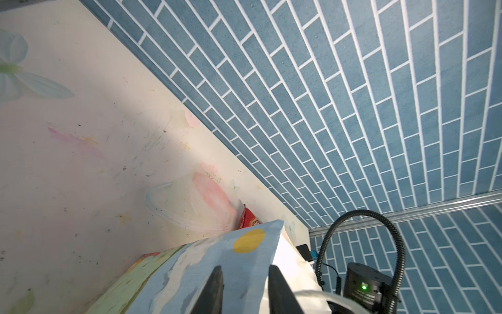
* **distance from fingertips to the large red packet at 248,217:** 0.409m.
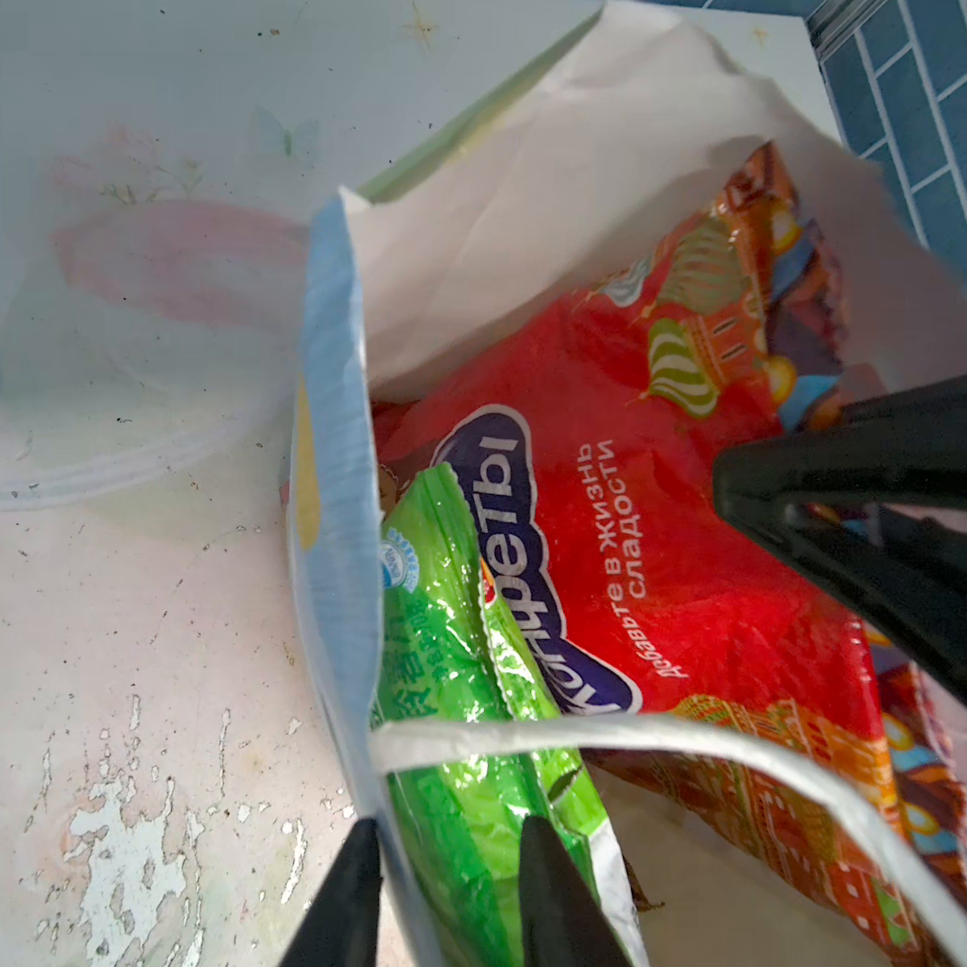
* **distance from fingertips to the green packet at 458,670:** 0.037m.
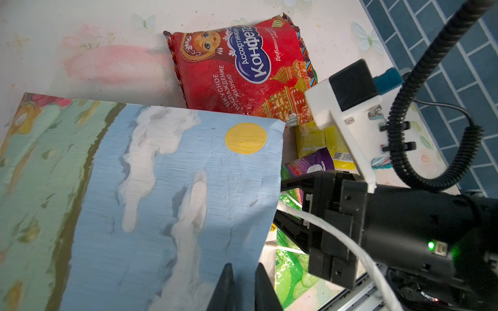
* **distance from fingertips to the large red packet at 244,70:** 0.263m.
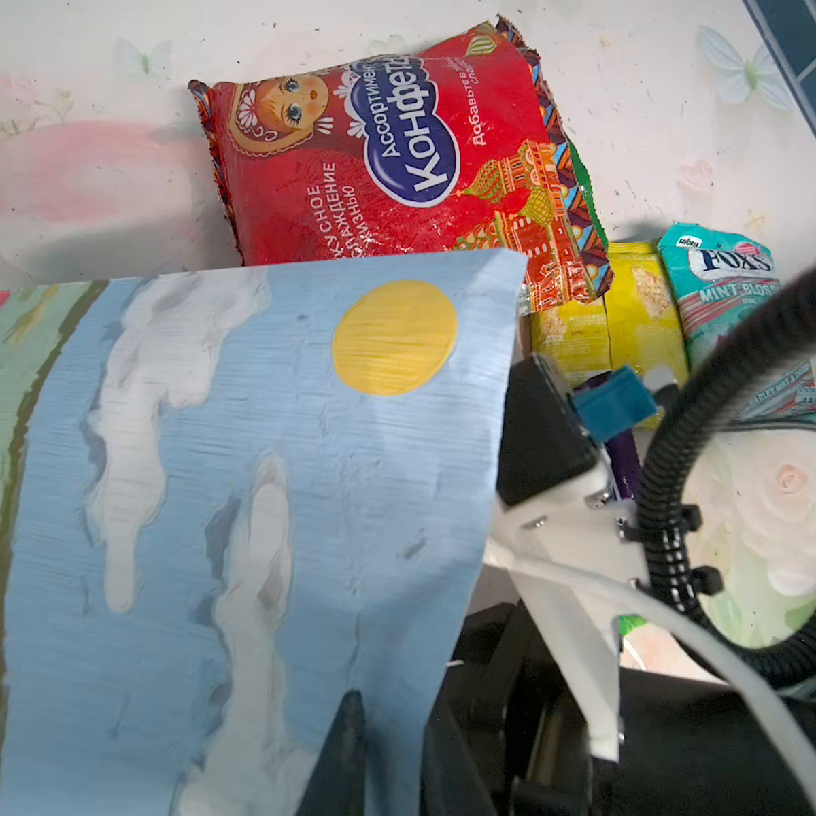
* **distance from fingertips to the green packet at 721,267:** 0.412m.
